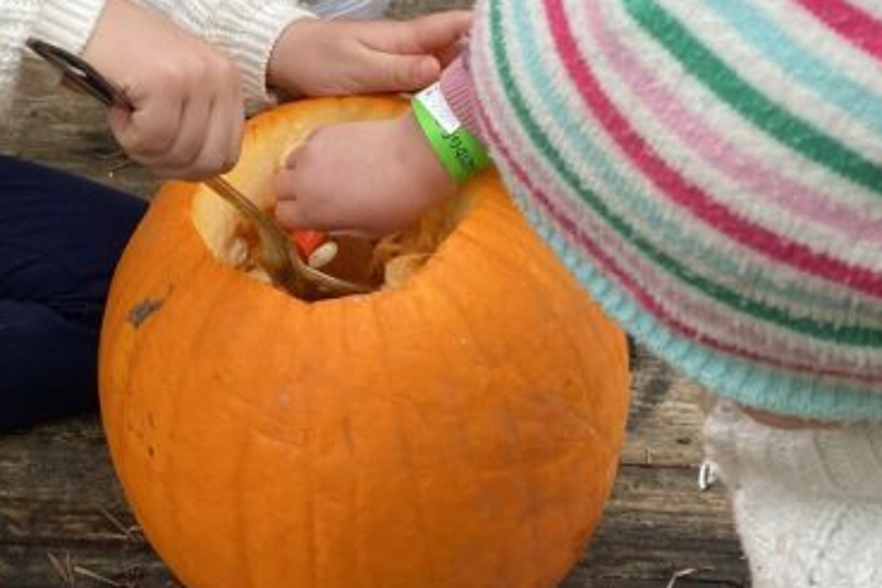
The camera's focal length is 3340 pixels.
By my estimate, the pumpkin at (359, 421) is 1.49 m from the camera.
